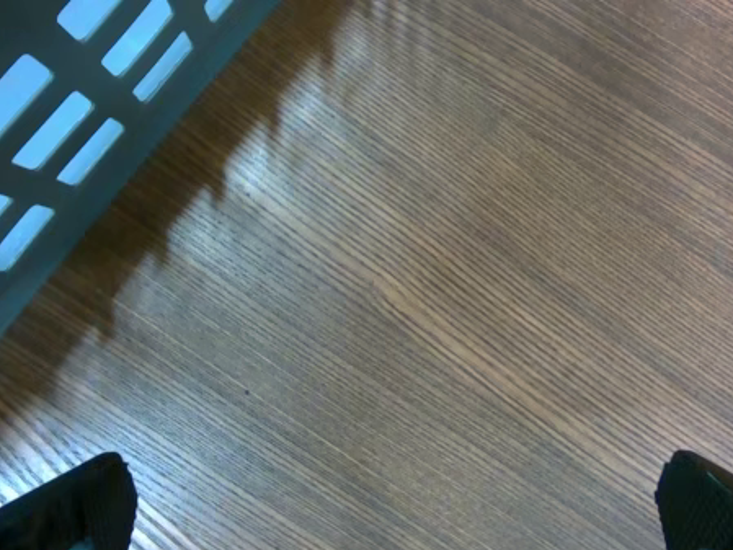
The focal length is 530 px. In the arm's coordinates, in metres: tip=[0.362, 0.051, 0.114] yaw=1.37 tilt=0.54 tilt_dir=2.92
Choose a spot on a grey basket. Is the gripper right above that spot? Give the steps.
Grey basket: pixel (36, 90)
Going straight down, the gripper lands at: (394, 403)
Gap right in the image ≈ -0.096 m
Gap up in the image ≈ 0.091 m
Image right, in the arm's axes = (cos(yaw), sin(yaw)) = (cos(1.37), sin(1.37)) = (0.199, 0.980)
Image up, in the arm's axes = (-sin(yaw), cos(yaw)) = (-0.980, 0.199)
Move = gap right * image right + gap up * image up = -0.096 * (0.199, 0.980) + 0.091 * (-0.980, 0.199) = (-0.108, -0.076) m
Goal = tip + move = (0.362, 0.051) + (-0.108, -0.076) = (0.254, -0.025) m
Distance to move = sqrt((-0.108)^2 + (-0.076)^2) = 0.132 m
Lined up (within 0.02 m)? 0.132 >= 0.02, so no
